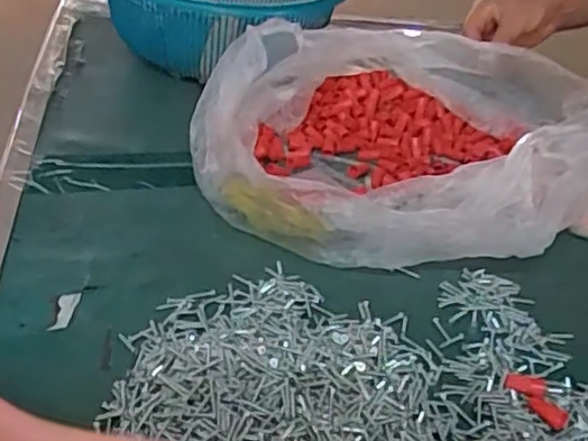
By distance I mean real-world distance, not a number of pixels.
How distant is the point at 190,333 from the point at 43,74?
428 millimetres

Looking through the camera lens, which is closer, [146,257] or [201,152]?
[146,257]

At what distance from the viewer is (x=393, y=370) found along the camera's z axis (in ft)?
1.486

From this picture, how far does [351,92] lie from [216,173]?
25.8 centimetres

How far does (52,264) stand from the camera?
19.73 inches

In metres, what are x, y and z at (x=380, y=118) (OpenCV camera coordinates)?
(0.088, -0.104, 0.727)

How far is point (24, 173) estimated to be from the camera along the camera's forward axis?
589 mm

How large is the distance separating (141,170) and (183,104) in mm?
152

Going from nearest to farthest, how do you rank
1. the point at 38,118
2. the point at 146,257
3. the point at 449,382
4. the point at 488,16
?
the point at 449,382 → the point at 146,257 → the point at 38,118 → the point at 488,16

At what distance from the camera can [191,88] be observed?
789 millimetres

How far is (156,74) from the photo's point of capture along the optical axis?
0.811 metres

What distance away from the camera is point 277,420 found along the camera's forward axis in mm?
391

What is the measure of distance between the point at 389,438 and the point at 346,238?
6.48 inches

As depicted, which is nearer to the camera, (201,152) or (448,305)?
(448,305)

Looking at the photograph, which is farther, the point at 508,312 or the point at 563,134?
the point at 563,134

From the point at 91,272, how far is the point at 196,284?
7.6 cm

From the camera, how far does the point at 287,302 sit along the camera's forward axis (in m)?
0.496

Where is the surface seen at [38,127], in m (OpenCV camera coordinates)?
(-0.248, -0.091, 0.672)

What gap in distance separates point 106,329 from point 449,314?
0.243m

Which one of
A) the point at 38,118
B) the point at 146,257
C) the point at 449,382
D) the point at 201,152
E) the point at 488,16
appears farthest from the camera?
the point at 488,16

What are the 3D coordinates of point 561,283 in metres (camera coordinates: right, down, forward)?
(0.208, 0.049, 0.571)

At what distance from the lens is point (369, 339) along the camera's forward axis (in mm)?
468

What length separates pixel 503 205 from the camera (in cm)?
55.3
